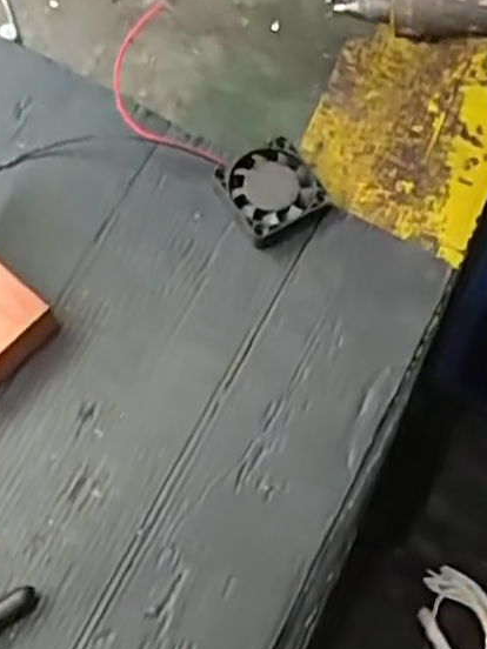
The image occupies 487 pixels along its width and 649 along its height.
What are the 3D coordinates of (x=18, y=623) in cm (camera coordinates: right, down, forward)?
(-8.6, 11.5, 32.5)

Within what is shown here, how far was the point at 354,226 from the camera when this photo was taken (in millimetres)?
384

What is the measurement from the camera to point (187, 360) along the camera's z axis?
36.6 centimetres

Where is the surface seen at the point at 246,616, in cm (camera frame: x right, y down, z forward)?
(0.1, 11.4, 32.6)

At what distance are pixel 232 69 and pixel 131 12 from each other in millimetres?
56

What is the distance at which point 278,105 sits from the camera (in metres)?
0.410

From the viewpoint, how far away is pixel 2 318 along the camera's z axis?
34.8 cm

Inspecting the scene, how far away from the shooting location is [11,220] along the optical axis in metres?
0.385

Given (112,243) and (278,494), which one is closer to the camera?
(278,494)

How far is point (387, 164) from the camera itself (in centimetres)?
40.0

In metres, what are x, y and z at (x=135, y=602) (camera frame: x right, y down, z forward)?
(-0.042, 0.109, 0.329)

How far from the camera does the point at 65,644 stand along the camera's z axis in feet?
1.064

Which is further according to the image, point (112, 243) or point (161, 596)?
point (112, 243)

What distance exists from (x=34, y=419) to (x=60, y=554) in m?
0.056

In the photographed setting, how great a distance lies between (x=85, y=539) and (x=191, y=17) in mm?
254

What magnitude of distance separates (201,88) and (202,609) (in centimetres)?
24.1

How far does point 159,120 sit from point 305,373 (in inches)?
5.45

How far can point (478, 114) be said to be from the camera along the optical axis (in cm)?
40.7

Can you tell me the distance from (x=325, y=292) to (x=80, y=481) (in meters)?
0.131

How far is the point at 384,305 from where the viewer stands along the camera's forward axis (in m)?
0.375
